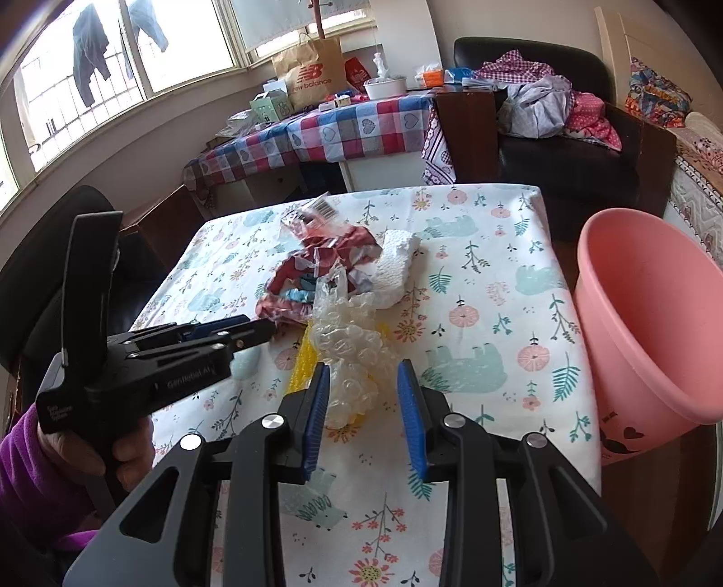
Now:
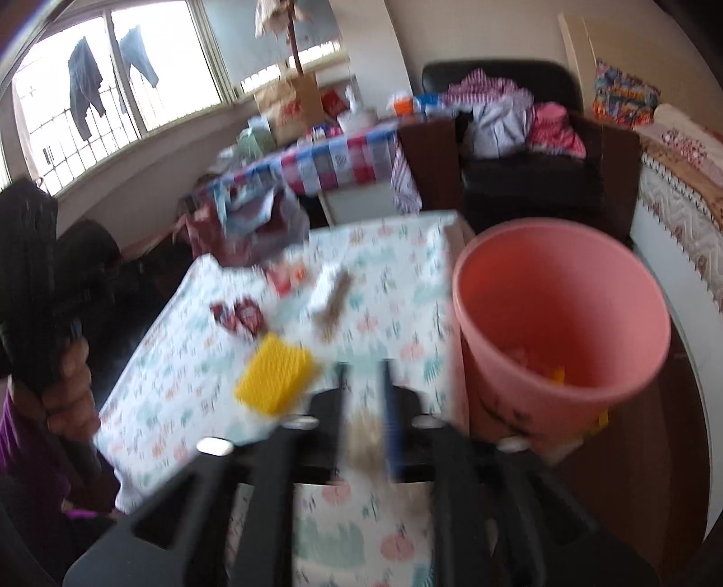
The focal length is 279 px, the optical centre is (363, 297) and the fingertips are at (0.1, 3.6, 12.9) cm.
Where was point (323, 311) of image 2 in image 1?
[398, 290]
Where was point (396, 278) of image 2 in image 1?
[486, 255]
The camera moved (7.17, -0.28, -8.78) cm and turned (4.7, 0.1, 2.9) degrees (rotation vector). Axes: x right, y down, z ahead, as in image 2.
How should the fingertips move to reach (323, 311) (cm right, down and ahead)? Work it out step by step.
Match in image 1: (398, 290)
Lens distortion: small
Corrected for the turn = (398, 290) rotated by (-4.7, -0.1, -2.9) degrees = (398, 311)
Disparity in x = 398 - 323 = 75 px
Pixels from centre = 398 - 363 = 35 px
Depth = (focal length * move right - pixels from centre * move ahead) / disparity = (279 * 7.17 - 35 * (-8.78)) / 75 = (2000.43 - (-307.3)) / 75 = 2307.73 / 75 = 30.8 cm
Right of the camera = (x - centre x) * depth / focal length = (323 - 363) * 30.8 / 279 = -4.4 cm
Down from the camera = (y - centre y) * depth / focal length = (311 - 297) * 30.8 / 279 = 1.5 cm
From the fingertips = (right, down, depth) - fingertips = (-4.4, 1.5, 30.8) - (0.1, 3.6, 12.9) = (-4.5, -2.1, 17.9) cm
Would closing now pinch that exact spot? no
